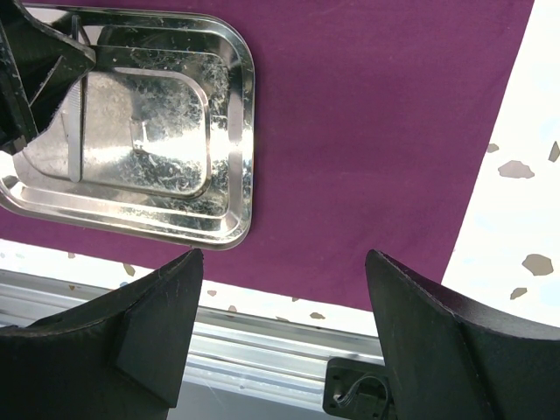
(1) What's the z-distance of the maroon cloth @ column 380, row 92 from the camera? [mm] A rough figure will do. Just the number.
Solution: 207
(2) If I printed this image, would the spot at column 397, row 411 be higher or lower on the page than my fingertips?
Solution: lower
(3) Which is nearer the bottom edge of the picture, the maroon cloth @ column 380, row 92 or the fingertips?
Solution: the fingertips
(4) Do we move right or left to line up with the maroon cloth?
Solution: right
